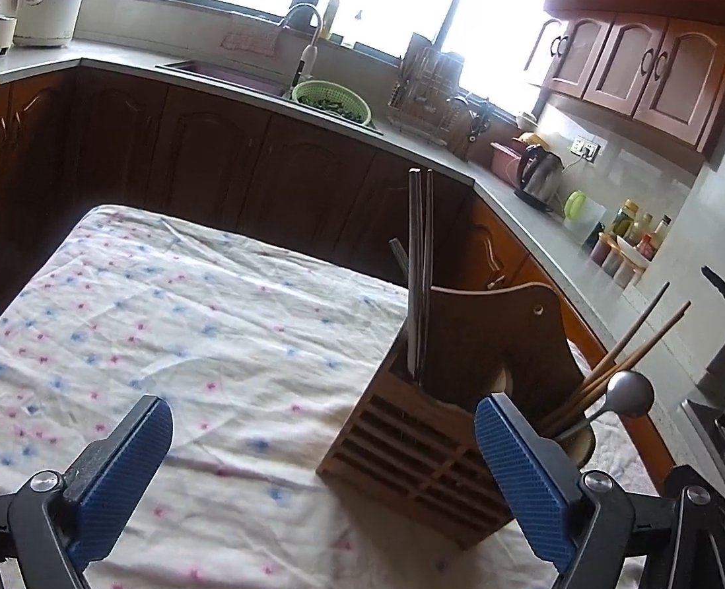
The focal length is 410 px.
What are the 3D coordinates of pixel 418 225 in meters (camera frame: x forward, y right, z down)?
(0.197, 0.028, -0.034)

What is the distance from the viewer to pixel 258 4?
1516 mm

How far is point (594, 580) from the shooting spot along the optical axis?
4.5cm

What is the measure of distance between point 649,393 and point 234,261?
1.391ft

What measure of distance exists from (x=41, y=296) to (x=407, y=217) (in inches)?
48.61

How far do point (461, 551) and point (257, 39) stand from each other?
1.804 meters

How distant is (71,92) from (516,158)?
1.692 m

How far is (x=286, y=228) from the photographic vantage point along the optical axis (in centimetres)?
138.5

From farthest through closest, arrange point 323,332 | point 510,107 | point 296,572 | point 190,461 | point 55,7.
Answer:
point 510,107
point 55,7
point 323,332
point 190,461
point 296,572

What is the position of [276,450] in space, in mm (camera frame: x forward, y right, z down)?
(280, -61, 115)

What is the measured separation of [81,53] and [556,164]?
5.874ft

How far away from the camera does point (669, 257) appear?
85.3 centimetres

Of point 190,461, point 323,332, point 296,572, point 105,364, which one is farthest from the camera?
point 323,332

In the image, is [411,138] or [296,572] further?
[411,138]

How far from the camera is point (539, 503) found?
75 millimetres

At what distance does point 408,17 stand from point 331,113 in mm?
885

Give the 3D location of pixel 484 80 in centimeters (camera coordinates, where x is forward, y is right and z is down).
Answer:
(180.6, 64.8, -107.4)

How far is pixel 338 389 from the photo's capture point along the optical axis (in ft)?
1.179

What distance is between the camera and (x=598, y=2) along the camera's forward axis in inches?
41.06

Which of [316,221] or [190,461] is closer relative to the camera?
[190,461]

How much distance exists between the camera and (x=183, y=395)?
0.283 metres

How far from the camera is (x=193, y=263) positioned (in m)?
0.414

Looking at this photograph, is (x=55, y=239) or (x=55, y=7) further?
(x=55, y=239)
